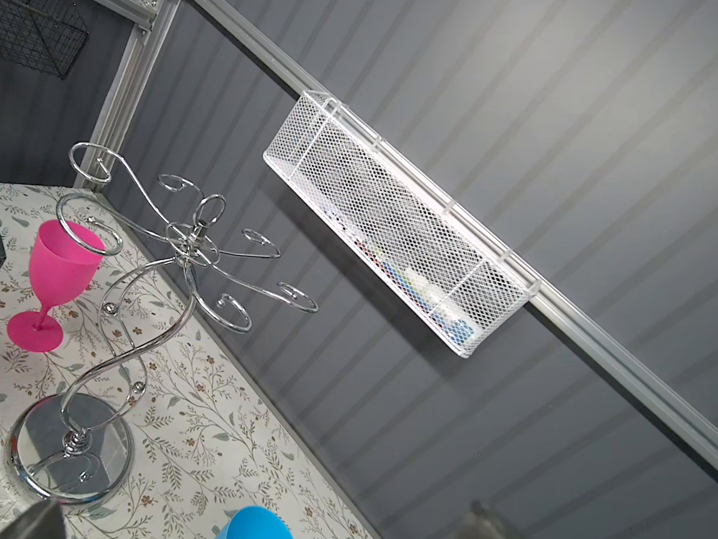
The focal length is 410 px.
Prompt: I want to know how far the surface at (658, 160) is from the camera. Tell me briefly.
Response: That's 57.7 cm.

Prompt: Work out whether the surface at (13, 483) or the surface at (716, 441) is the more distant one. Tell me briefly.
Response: That's the surface at (716, 441).

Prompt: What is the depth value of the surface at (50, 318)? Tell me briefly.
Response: It's about 52.7 cm away.

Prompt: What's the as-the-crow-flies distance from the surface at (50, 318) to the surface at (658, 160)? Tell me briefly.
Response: It's about 82.8 cm.

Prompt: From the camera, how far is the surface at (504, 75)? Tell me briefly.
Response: Roughly 61.5 cm.

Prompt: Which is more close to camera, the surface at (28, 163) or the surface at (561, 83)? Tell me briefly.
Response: The surface at (561, 83) is in front.

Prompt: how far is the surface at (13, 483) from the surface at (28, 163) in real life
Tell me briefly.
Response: Roughly 65.5 cm in a straight line.

